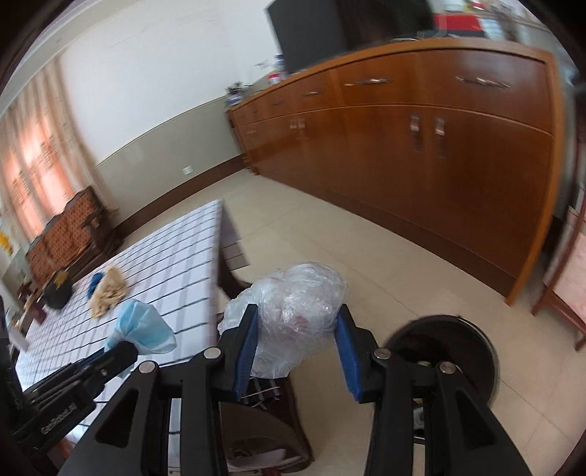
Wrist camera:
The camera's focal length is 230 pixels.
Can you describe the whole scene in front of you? I'm in a room with a pale tiled floor and a long row of reddish-brown wooden cabinets along one side. A table with a checked cloth is on the left, near patterned chairs and a curtain, and a round black bin stands on the floor to the right. My black gripper is in view, with a crumpled, translucent plastic bag at its fingers.
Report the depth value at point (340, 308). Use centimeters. 10.1 centimeters from the camera.
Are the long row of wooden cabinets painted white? No, the cabinets are a reddish-brown wood colour.
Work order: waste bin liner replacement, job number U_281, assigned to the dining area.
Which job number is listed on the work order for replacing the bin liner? The job number listed is U_281.
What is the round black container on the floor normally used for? Holding rubbish.
